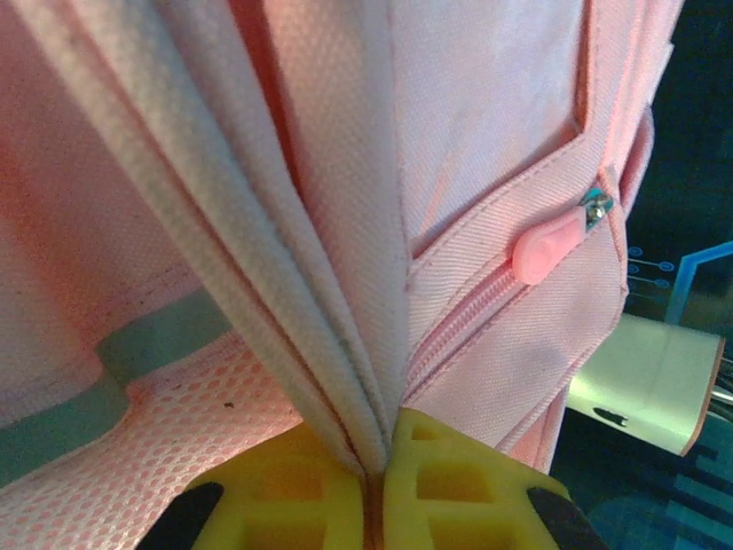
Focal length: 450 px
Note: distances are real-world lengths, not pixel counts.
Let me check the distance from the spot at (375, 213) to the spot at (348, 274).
0.012 m
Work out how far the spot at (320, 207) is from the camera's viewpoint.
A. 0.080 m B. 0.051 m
A. 0.080 m
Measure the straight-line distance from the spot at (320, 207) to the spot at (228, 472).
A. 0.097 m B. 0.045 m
B. 0.045 m
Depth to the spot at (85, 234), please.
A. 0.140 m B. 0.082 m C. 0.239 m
B. 0.082 m
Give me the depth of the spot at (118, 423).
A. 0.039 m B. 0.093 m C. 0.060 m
B. 0.093 m
